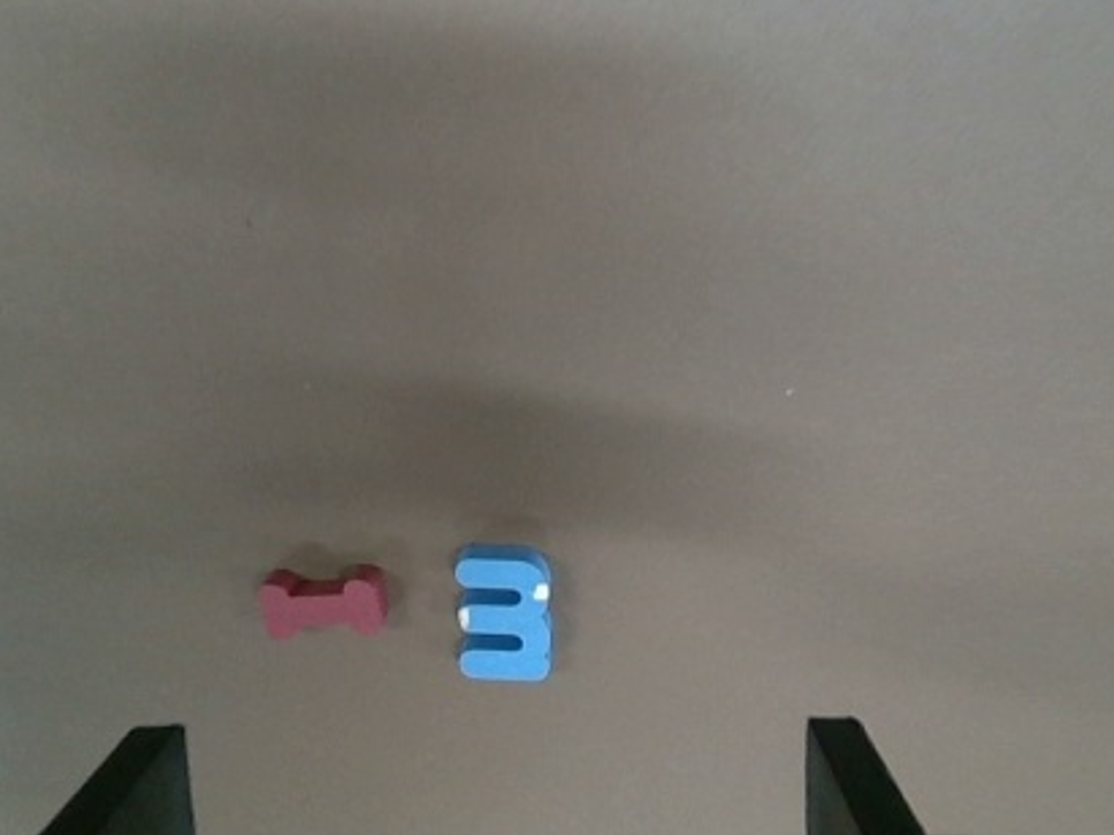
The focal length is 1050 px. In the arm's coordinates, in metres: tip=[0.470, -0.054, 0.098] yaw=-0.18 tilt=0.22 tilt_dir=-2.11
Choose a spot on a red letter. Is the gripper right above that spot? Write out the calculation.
Red letter: pixel (321, 600)
Going straight down, the gripper lands at: (551, 468)
Gap right in the picture: about -0.059 m
Gap up in the picture: about -0.036 m
Picture right, in the arm's axes = (cos(yaw), sin(yaw)) = (cos(-0.18), sin(-0.18)) = (0.984, -0.179)
Picture up, in the arm's axes = (-sin(yaw), cos(yaw)) = (0.179, 0.984)
Move = gap right * picture right + gap up * picture up = -0.059 * (0.984, -0.179) + (-0.036) * (0.179, 0.984) = (-0.065, -0.025) m
Goal = tip + move = (0.470, -0.054) + (-0.065, -0.025) = (0.405, -0.079) m
Length of the move = sqrt((-0.065)^2 + (-0.025)^2) = 0.070 m
Lined up (within 0.02 m)? 0.070 >= 0.02, so no
